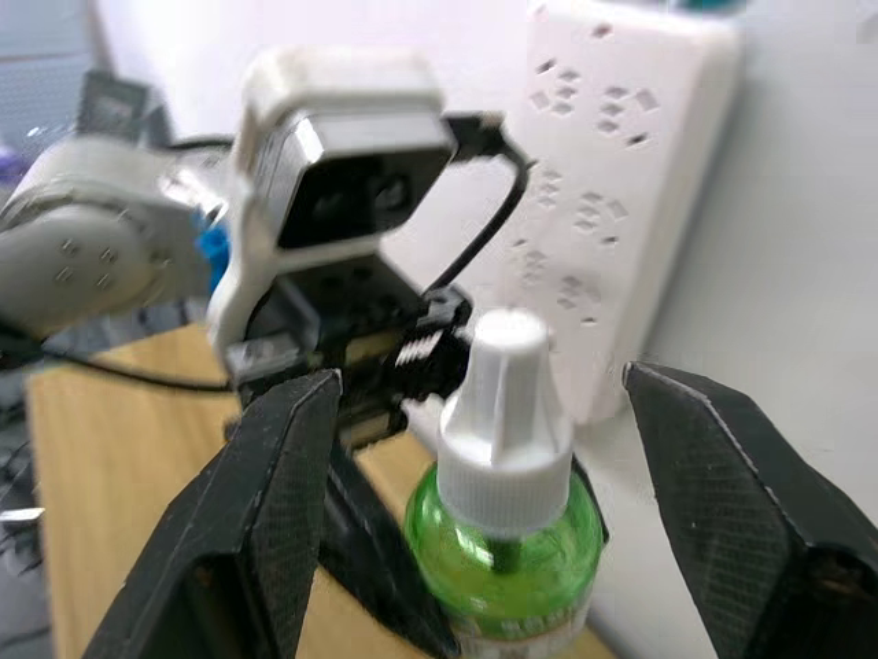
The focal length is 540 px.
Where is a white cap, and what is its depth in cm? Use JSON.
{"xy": [504, 426], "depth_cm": 10.2}
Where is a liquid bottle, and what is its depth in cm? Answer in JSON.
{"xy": [504, 534], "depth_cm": 11.0}
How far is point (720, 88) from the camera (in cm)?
18.2
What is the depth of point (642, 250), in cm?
21.2
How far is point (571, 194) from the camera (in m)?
0.22
